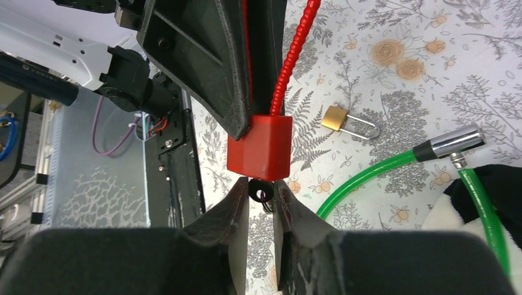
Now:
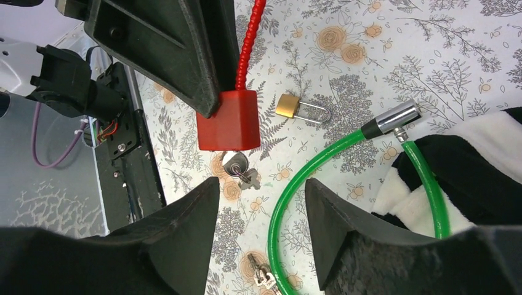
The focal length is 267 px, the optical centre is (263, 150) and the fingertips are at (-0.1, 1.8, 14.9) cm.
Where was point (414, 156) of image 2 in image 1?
[473, 186]
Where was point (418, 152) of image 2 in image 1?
[478, 183]
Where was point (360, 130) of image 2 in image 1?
[411, 151]
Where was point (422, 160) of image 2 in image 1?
[482, 192]
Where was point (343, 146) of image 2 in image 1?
[391, 166]
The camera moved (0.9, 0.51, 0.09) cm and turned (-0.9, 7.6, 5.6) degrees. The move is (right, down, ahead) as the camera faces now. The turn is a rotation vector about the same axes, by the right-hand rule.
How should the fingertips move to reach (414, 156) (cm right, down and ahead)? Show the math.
In image 1: (473, 186)
Lens distortion: small
Corrected for the turn = (473, 186) rotated by (0.9, -7.6, -5.6) degrees = (423, 162)
Shift in x = 423 - 414 = 9 px, too small to triangulate
Depth by eye ~ 26.4 cm
Right of the camera ~ 15.1 cm
Down from the camera ~ 0.6 cm
Offset = (right, down, depth) - fingertips = (15.1, 0.6, 26.4) - (-0.1, 1.8, 14.9) = (15.2, -1.2, 11.5) cm
Between the fingers? no
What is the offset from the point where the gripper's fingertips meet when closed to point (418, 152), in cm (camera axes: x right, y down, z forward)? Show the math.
In image 1: (478, 183)
Lens distortion: small
Corrected for the turn = (478, 183) rotated by (0.9, -7.6, -5.6) degrees = (427, 158)
Shift in x = 427 - 418 = 9 px, too small to triangulate
Depth by eye ~ 26.3 cm
Right of the camera ~ 15.5 cm
Down from the camera ~ 0.2 cm
Offset = (right, down, depth) - fingertips = (15.5, 0.2, 26.3) - (-0.1, 1.8, 14.9) = (15.6, -1.6, 11.4) cm
Between the fingers? no
